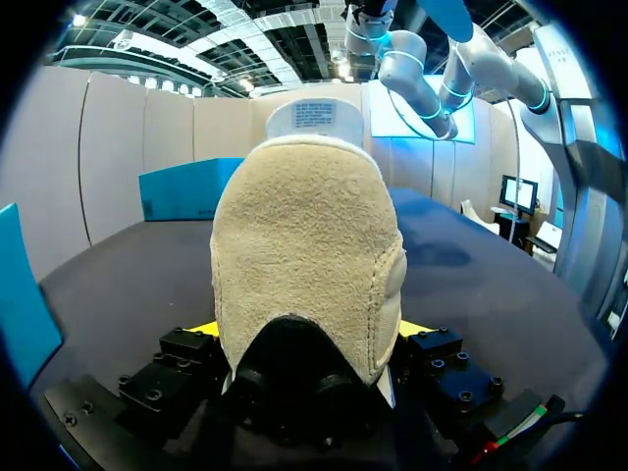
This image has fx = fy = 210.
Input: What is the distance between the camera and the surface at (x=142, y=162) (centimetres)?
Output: 137.2 cm
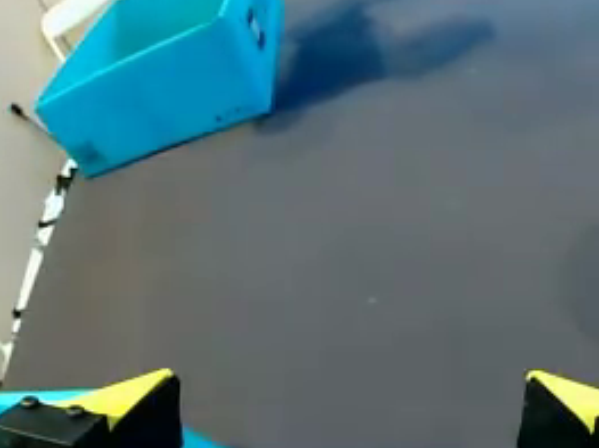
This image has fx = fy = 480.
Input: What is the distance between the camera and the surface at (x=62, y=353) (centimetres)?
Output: 45.4 cm
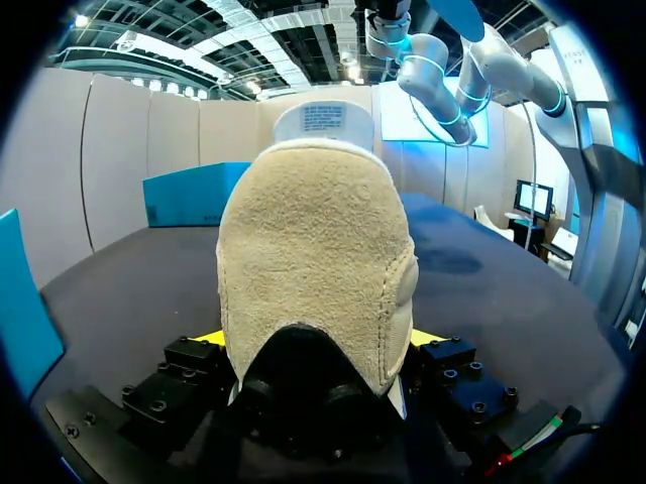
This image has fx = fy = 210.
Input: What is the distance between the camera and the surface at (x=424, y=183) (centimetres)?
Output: 200.8 cm
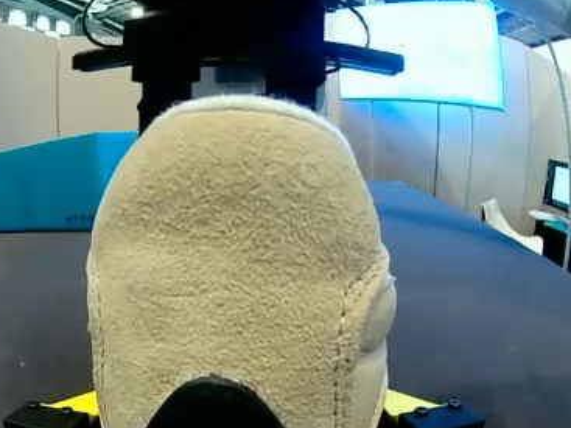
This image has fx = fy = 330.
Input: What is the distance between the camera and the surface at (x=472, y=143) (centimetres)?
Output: 199.7 cm
